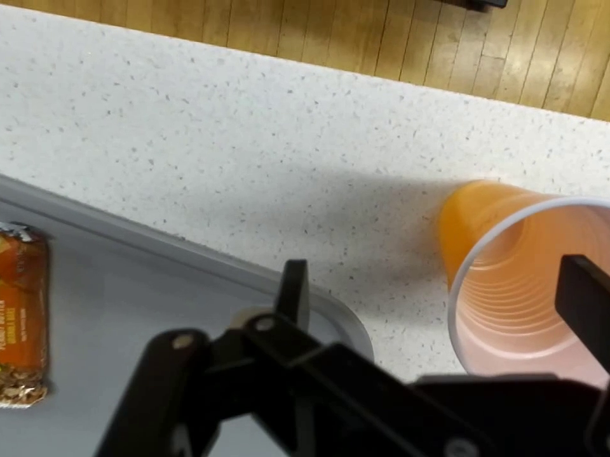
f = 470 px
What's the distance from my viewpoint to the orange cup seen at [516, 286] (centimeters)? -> 26.9 centimeters
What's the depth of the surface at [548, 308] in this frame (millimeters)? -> 243 millimeters
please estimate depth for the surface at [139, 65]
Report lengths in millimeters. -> 283 millimeters
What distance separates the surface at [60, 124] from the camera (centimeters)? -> 29.7 centimeters
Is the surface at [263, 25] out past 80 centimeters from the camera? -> yes
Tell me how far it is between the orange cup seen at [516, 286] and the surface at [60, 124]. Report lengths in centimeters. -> 29.2 centimeters
